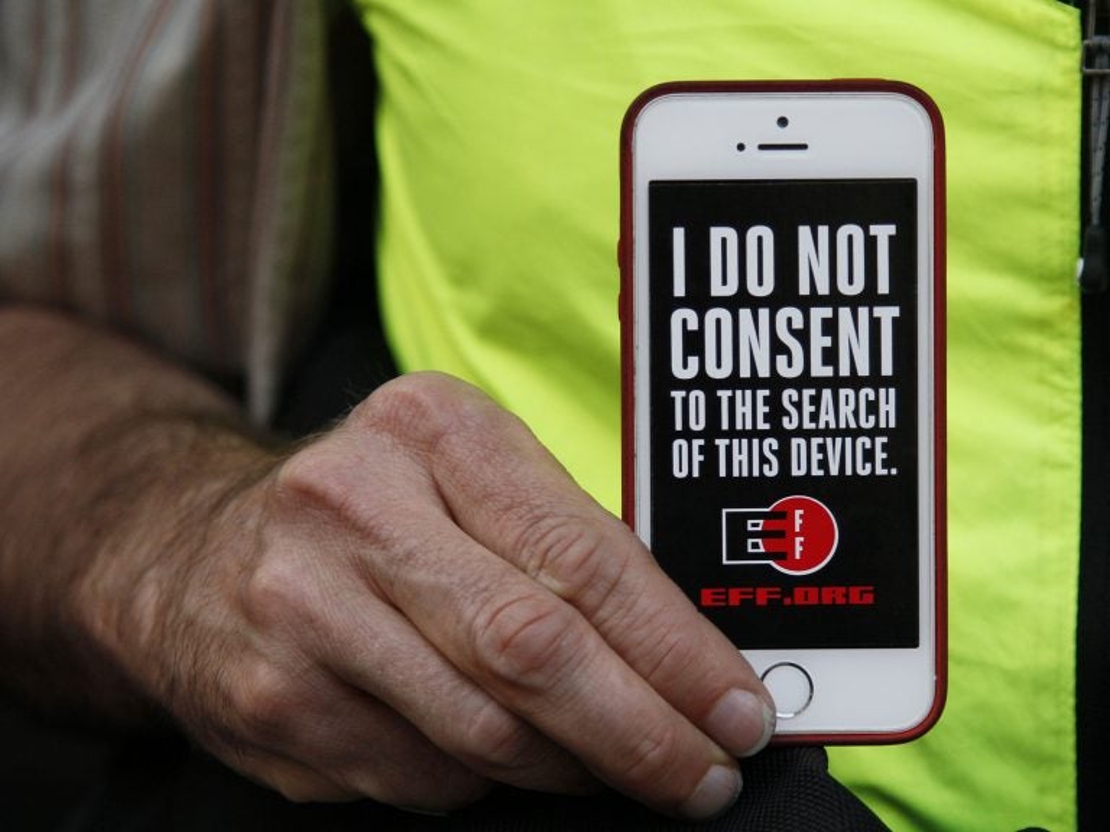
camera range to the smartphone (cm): 39.2
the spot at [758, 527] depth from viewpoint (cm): 39.5
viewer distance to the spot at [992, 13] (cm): 43.4
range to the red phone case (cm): 39.5
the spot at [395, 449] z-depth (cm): 40.9
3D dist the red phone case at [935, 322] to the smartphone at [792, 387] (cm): 3.0
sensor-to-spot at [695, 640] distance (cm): 37.9
